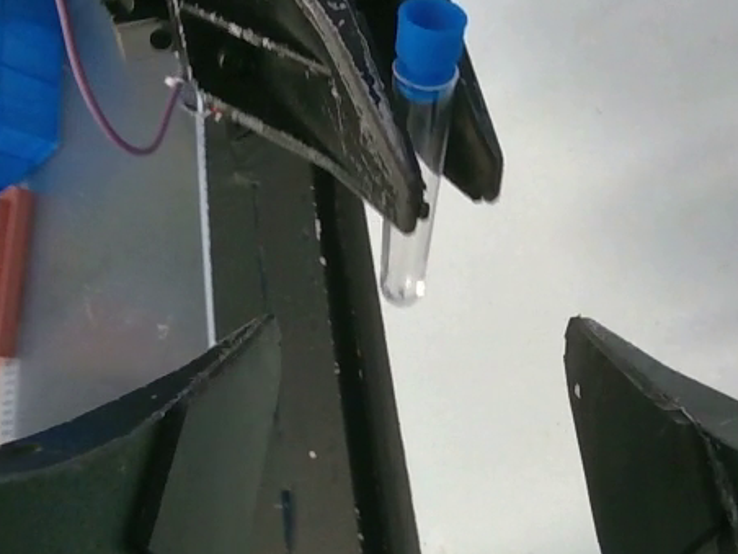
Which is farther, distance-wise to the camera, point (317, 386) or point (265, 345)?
point (317, 386)

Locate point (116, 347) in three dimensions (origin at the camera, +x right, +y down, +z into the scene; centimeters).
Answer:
(-23.1, 6.4, 61.2)

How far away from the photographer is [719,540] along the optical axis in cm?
6.9

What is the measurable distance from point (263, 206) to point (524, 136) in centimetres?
22.3

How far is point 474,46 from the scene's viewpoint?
0.402 metres

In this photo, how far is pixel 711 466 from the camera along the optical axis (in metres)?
0.071

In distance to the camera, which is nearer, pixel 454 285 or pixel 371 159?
pixel 371 159

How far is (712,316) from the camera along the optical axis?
281 mm

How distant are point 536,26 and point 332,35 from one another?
0.942 ft

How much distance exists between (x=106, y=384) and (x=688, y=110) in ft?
1.756

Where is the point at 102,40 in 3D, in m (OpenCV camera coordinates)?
(-0.311, -0.277, 0.764)

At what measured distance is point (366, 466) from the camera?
401mm

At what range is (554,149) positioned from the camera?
351mm

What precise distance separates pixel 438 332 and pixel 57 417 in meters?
0.456

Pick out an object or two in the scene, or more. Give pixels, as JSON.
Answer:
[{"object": "tube", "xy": [410, 255]}]

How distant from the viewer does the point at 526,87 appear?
1.213ft

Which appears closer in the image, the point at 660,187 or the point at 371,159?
the point at 371,159

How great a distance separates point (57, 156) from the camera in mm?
778
